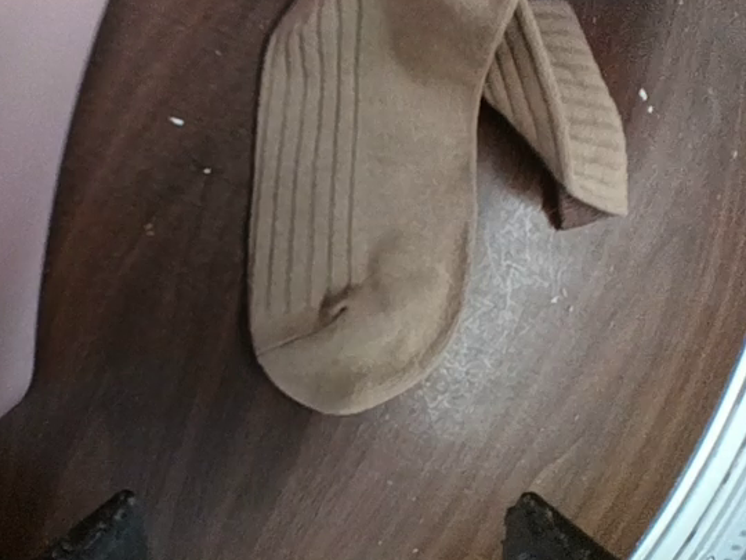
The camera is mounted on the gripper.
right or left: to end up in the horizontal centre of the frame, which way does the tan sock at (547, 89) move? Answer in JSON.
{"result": "left"}
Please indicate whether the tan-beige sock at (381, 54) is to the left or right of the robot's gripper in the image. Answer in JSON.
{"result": "right"}
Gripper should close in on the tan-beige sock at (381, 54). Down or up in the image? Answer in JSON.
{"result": "up"}
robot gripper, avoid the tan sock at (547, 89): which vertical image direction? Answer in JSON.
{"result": "down"}
